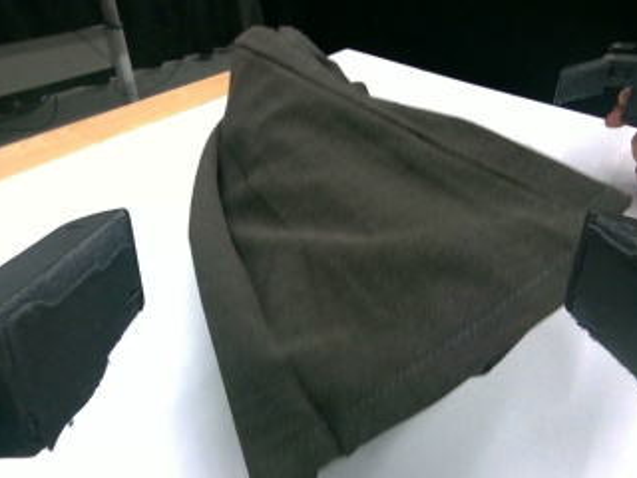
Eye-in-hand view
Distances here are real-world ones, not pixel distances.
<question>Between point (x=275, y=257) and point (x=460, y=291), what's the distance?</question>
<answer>About 0.075 metres.</answer>
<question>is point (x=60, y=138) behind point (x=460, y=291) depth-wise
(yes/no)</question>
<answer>Yes.</answer>
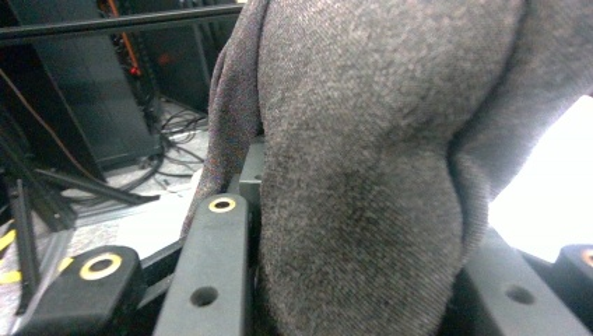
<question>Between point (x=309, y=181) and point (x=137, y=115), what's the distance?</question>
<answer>About 1.475 metres.</answer>
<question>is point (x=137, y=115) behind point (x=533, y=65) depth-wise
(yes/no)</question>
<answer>Yes.</answer>
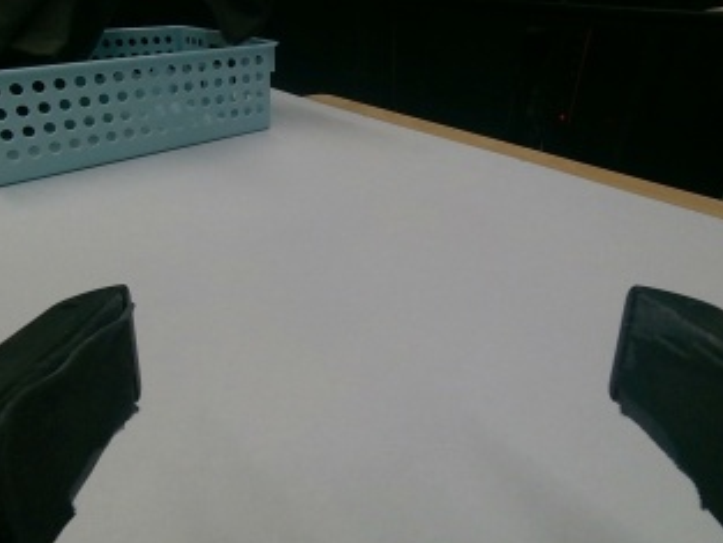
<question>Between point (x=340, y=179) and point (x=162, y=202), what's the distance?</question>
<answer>About 0.136 metres.</answer>
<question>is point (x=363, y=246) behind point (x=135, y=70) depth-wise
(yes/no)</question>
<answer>No.</answer>
